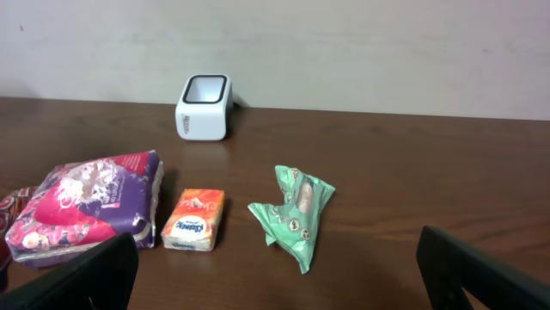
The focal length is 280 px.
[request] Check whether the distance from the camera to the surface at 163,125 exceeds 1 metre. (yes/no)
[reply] no
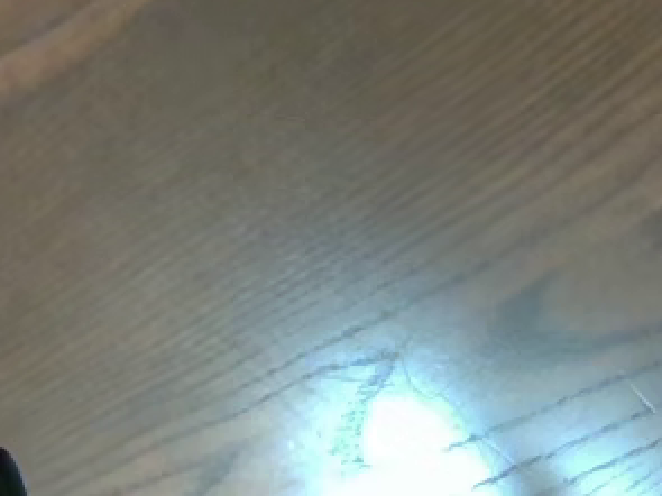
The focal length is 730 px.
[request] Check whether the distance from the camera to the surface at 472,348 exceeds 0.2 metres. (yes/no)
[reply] yes
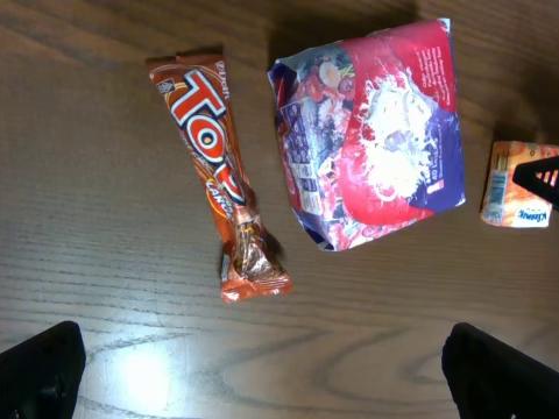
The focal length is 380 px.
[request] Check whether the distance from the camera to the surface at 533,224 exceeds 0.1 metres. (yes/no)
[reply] yes
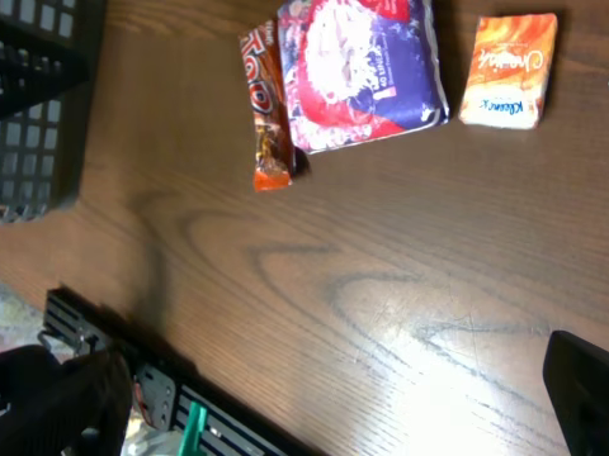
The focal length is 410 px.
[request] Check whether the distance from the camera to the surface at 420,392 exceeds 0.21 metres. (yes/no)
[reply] yes
